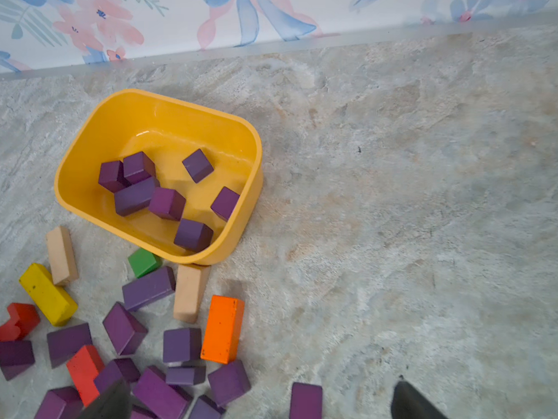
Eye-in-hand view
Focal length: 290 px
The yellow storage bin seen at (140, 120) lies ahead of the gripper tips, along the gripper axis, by 36.4 centimeters.
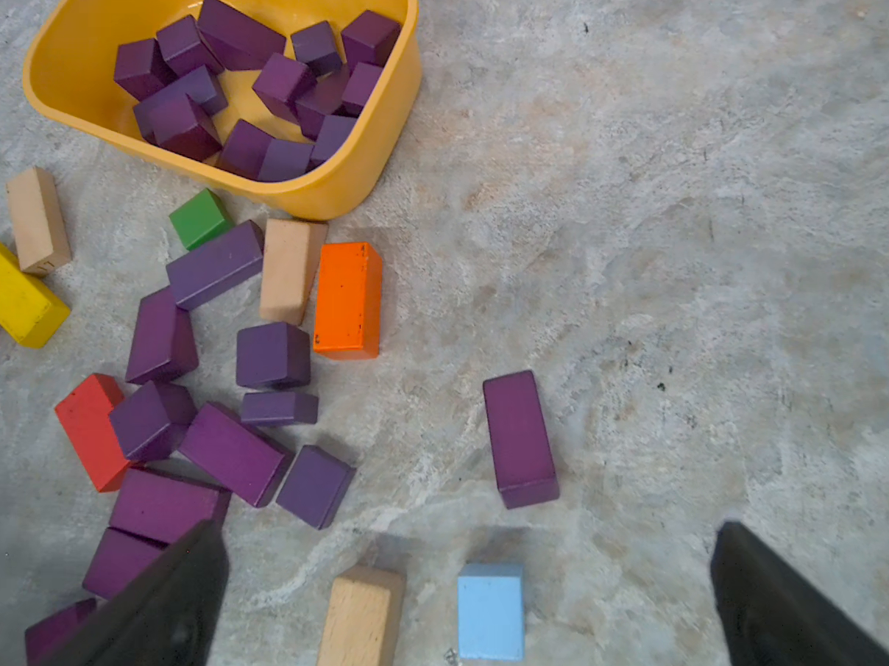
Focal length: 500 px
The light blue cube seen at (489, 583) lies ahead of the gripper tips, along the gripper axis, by 9.0 centimeters.
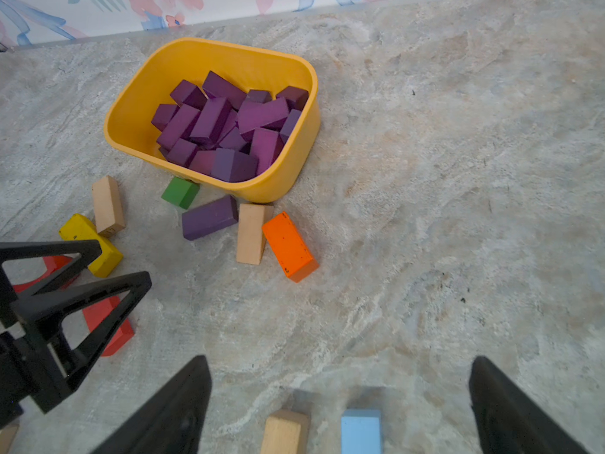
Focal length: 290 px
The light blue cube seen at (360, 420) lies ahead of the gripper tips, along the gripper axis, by 7.7 centimeters.
